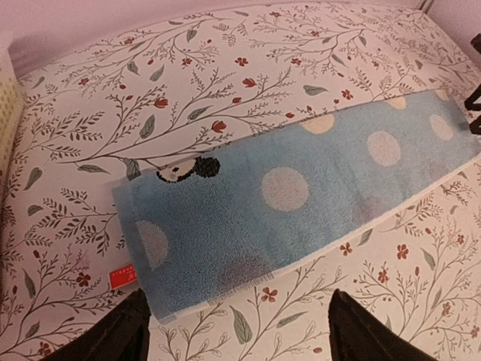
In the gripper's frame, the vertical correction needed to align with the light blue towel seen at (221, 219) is 4 centimeters down.
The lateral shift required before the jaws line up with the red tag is 10 centimeters left.
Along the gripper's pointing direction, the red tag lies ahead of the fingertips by 8 centimeters.
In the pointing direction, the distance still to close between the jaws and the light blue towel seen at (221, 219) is 12 centimeters.
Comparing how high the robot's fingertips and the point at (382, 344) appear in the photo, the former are higher.
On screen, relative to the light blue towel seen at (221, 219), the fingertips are lower.
